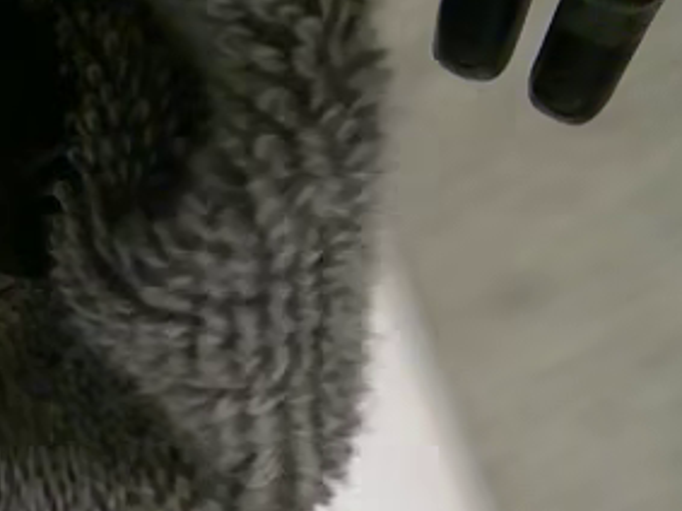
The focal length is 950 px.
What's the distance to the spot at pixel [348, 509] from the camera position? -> approx. 0.429 m
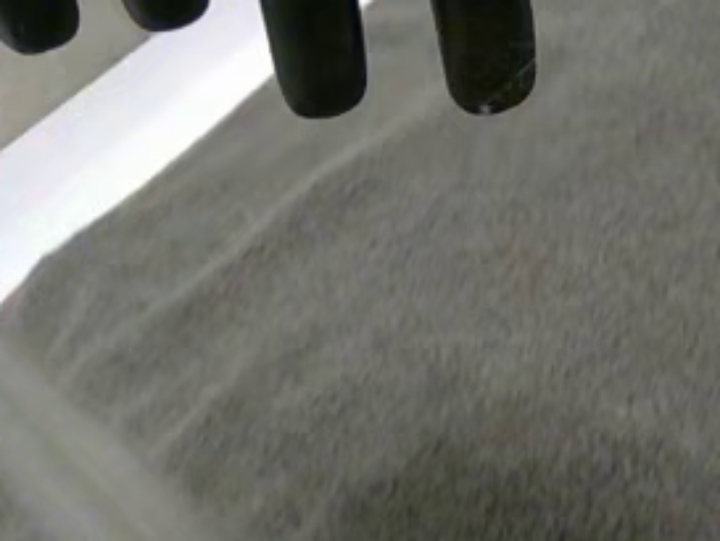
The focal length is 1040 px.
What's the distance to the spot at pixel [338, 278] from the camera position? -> approx. 0.327 m
